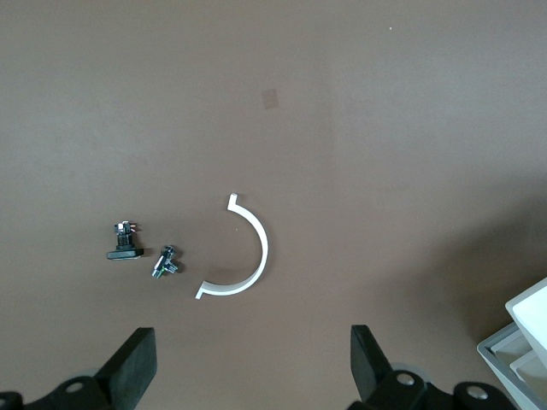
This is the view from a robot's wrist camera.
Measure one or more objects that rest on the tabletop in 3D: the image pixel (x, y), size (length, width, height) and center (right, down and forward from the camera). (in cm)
1. small metal connector: [126, 249], [6.3, 5.9, 1.9], [-25.9, 6.3, 57.8] cm
2. small metal connector: [164, 265], [6.0, 3.5, 1.6], [-18.4, 10.3, 58.2] cm

